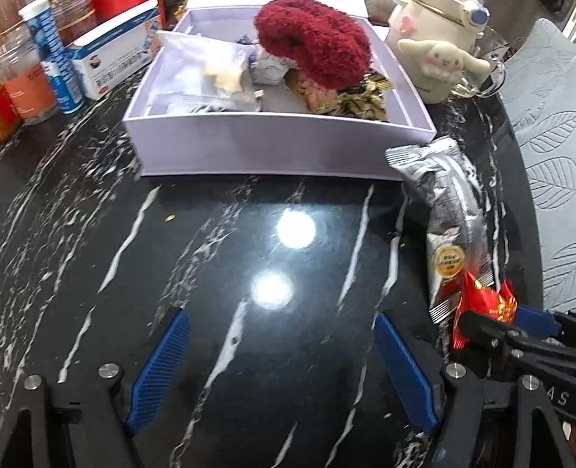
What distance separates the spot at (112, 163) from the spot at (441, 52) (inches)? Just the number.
12.4
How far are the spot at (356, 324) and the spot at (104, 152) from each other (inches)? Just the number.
9.9
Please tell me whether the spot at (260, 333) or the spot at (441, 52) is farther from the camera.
spot at (441, 52)
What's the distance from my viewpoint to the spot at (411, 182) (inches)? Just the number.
6.7
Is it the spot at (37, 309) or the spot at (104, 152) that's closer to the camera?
spot at (37, 309)
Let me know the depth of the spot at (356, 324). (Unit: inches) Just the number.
6.9
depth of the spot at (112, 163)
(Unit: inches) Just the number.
8.3
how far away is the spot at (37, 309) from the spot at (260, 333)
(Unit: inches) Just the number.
6.7
